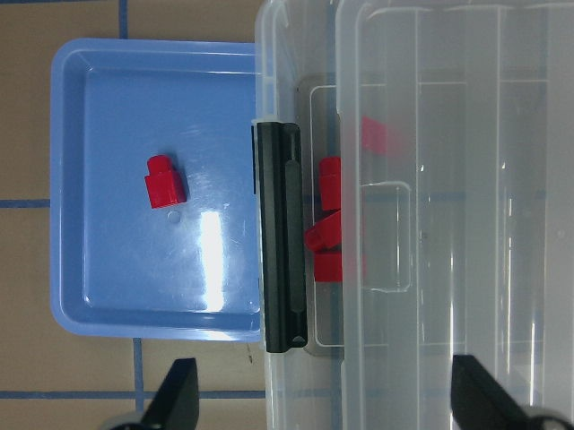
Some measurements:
the blue tray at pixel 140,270 forward separation from the jaw tips along the gripper's axis	33.3cm
the red block at pixel 164,184 lateral offset relative to the gripper	15.6cm to the left
the red block at pixel 164,184 distance along gripper axis	31.6cm
